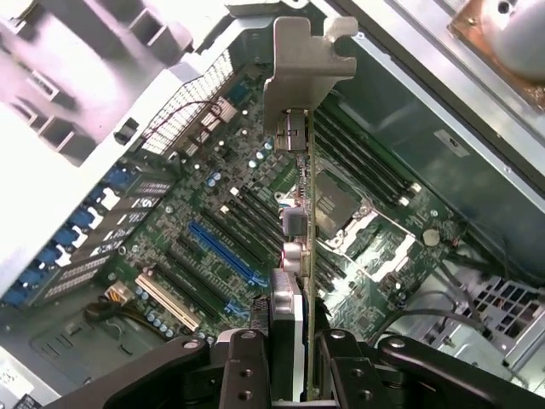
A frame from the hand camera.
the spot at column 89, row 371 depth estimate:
27.3 cm
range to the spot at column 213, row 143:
37.2 cm
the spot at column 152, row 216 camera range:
37.8 cm
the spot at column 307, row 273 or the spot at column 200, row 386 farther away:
the spot at column 307, row 273
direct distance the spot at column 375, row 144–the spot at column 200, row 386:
33.5 cm
